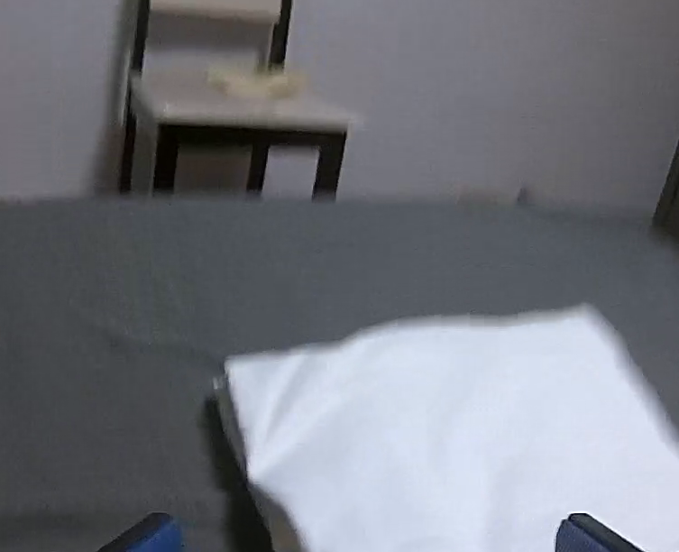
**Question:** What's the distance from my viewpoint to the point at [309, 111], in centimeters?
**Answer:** Somewhere near 127 centimeters.

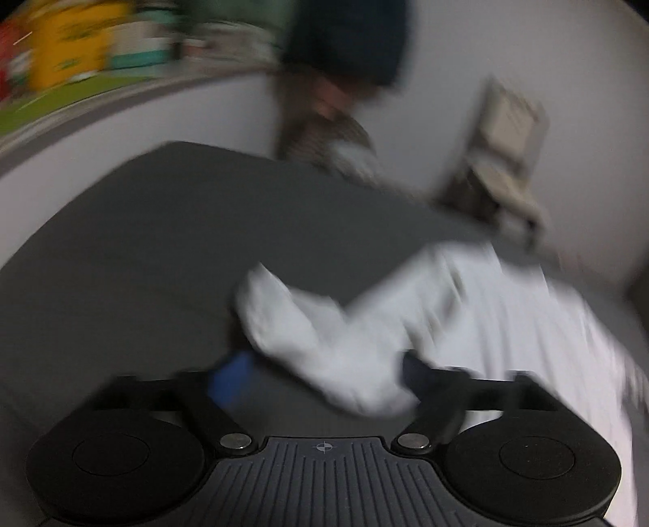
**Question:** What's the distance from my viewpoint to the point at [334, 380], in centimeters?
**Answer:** Somewhere near 23 centimeters.

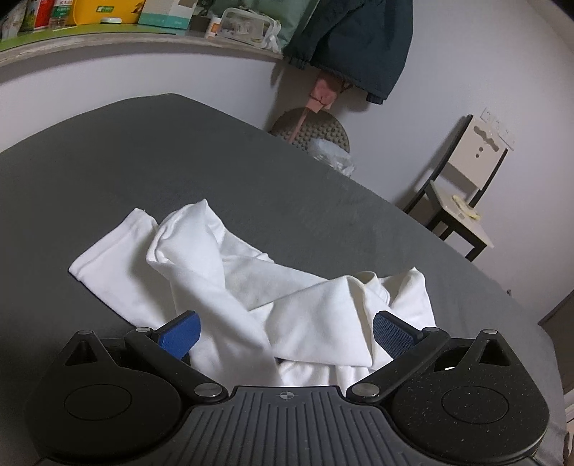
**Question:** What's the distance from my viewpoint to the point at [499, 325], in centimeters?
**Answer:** Somewhere near 41 centimeters.

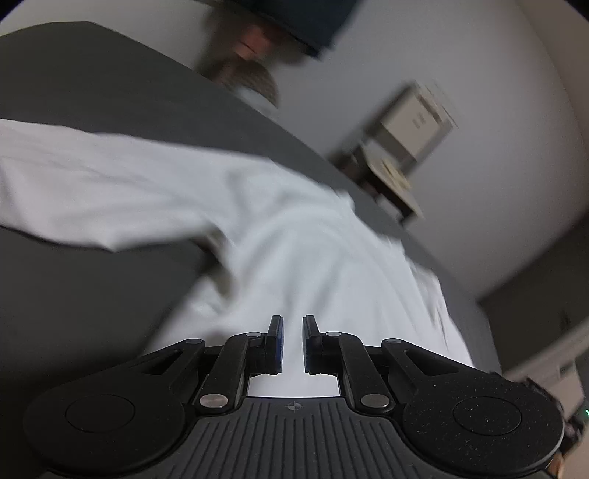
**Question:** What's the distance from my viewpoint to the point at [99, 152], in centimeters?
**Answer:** Somewhere near 20 centimeters.

